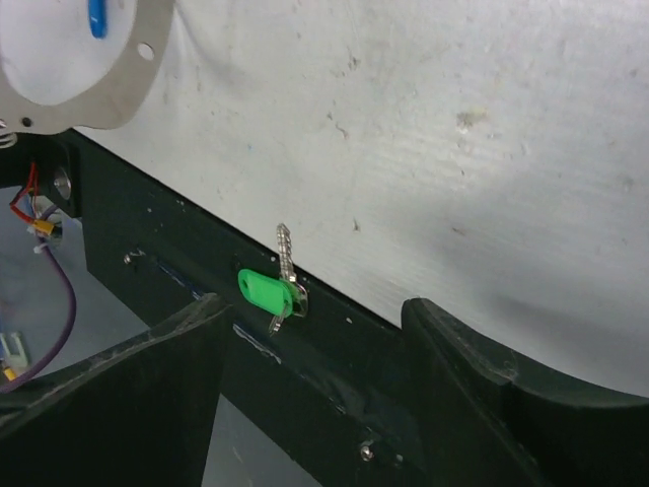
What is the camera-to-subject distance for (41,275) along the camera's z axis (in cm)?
53.9

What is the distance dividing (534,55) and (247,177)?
0.506 feet

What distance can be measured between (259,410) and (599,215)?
243 millimetres

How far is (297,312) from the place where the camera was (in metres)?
0.248

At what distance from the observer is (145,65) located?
0.704ft

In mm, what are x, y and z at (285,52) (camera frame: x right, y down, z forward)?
(-18, -89, 204)

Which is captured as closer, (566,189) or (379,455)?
(566,189)

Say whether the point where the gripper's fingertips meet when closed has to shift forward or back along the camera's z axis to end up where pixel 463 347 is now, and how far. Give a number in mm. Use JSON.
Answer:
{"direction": "back", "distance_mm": 58}

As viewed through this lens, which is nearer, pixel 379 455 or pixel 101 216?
pixel 379 455

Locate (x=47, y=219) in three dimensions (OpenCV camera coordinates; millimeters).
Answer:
(-284, -24, 447)

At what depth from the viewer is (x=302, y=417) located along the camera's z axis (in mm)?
272

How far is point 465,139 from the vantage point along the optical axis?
16.2 cm

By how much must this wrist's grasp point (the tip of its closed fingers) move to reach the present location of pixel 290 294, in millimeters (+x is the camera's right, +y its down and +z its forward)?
(-15, 10, 94)

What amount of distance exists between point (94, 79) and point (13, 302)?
502mm

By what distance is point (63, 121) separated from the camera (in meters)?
0.192

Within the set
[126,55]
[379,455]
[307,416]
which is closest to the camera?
[126,55]

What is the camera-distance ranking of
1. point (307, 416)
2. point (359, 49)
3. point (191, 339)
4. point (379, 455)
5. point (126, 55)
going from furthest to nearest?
point (307, 416) → point (379, 455) → point (126, 55) → point (359, 49) → point (191, 339)

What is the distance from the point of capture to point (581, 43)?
132 millimetres

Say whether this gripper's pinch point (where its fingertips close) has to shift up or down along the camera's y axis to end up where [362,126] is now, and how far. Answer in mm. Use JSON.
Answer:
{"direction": "up", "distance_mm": 68}

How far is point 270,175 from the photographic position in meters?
0.233

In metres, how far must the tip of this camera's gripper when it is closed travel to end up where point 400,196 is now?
0.064

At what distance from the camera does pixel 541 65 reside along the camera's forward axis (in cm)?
14.0

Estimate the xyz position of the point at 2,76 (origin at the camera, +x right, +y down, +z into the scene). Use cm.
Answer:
(-12.7, -6.6, 17.1)

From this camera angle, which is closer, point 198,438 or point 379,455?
point 198,438

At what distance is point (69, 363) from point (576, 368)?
23.59 inches

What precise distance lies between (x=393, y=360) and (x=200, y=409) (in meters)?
0.126

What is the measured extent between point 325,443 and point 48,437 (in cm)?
23.6
